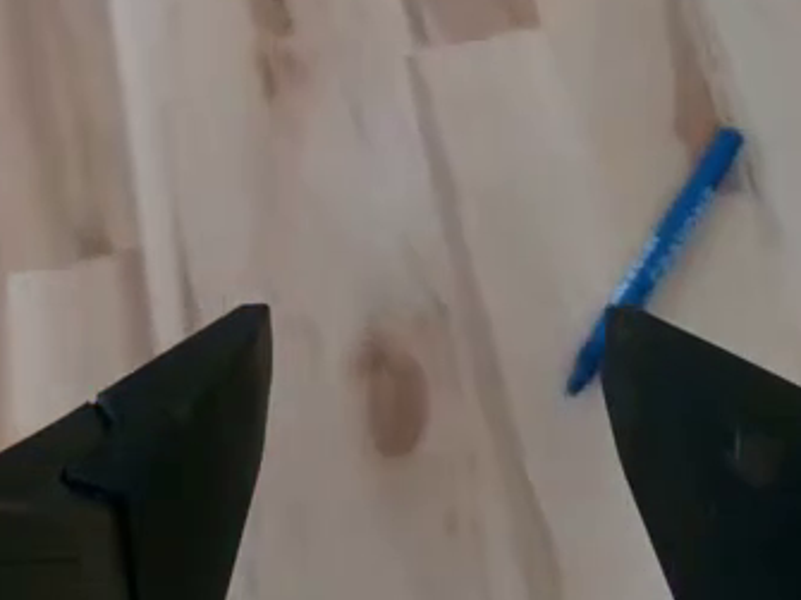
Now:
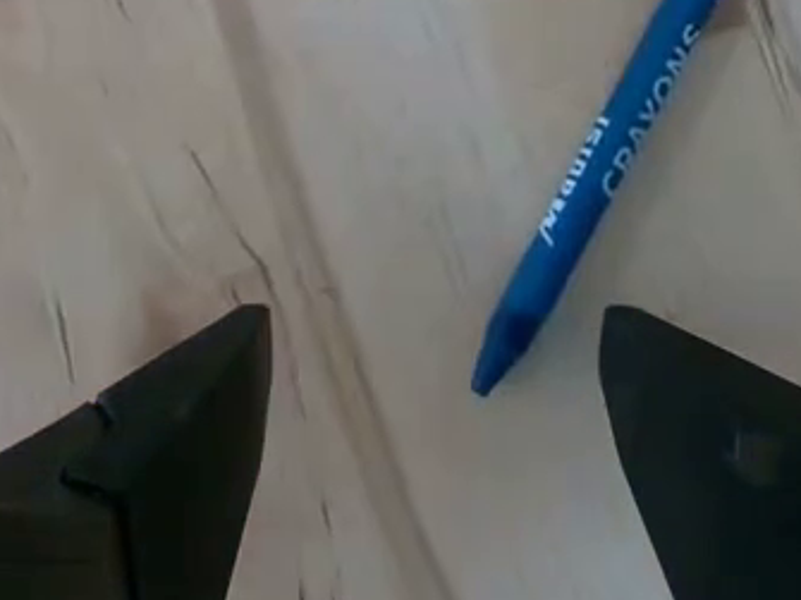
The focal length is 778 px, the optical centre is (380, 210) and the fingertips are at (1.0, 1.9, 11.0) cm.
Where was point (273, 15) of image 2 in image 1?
[462, 165]
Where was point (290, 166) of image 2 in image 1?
[465, 251]
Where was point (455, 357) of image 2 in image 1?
[555, 376]
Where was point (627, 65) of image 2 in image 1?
[669, 208]
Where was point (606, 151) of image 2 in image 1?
[655, 256]
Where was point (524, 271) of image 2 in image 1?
[600, 325]
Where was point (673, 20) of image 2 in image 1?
[698, 183]
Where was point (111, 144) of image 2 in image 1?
[355, 228]
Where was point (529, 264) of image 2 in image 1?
[604, 321]
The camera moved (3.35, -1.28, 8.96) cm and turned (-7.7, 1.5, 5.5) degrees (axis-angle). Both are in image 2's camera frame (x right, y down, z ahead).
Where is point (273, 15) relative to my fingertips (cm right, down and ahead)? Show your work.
Match in image 1: (462, 165)
Lens distortion: small
Without the rotation = (462, 165) rotated by (7.7, -1.5, -5.5) degrees = (433, 52)
Disparity in x = 433 - 273 = 160 px
Pixels from centre = 433 - 380 = 53 px
Depth = (focal length × move right - pixels from centre × move ahead) / disparity = (778 × 3.35 - 53 × 8.96) / 160 = (2606.3 - 474.88) / 160 = 2131.42 / 160 = 13.3 cm
Right of the camera = (x - centre x) × depth / focal length = (273 - 380) × 13.3 / 778 = -1.8 cm
Down from the camera = (y - centre y) × depth / focal length = (15 - 210) × 13.3 / 778 = -3.3 cm
From the fingertips = (right, down, depth) - fingertips = (-1.8, -3.3, 13.3) - (1.0, 1.9, 11.0) = (-2.8, -5.2, 2.3) cm
Between the fingers? no
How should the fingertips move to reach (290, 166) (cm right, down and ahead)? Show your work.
Match in image 1: (465, 251)
Lens distortion: small
Without the rotation = (465, 251) rotated by (7.7, -1.5, -5.5) degrees = (443, 139)
Disparity in x = 443 - 290 = 153 px
Pixels from centre = 443 - 380 = 63 px
Depth = (focal length × move right - pixels from centre × move ahead) / disparity = (778 × 3.35 - 63 × 8.96) / 153 = (2606.3 - 564.48) / 153 = 2041.82 / 153 = 13.3 cm
Right of the camera = (x - centre x) × depth / focal length = (290 - 380) × 13.3 / 778 = -1.5 cm
Down from the camera = (y - centre y) × depth / focal length = (166 - 210) × 13.3 / 778 = -0.8 cm
From the fingertips = (right, down, depth) - fingertips = (-1.5, -0.8, 13.3) - (1.0, 1.9, 11.0) = (-2.5, -2.7, 2.3) cm
Between the fingers? no
